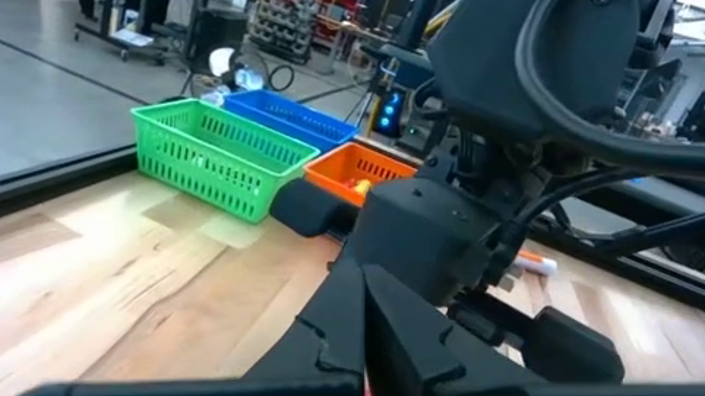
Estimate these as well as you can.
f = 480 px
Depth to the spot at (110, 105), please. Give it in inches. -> 109.8 in.
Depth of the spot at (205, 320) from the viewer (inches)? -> 11.2 in.
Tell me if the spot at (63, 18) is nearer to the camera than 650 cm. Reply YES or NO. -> YES.
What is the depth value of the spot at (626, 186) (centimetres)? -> 92.1 cm.
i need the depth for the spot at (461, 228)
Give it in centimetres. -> 18.8 cm.
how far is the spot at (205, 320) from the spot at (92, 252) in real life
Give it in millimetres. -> 94 mm.
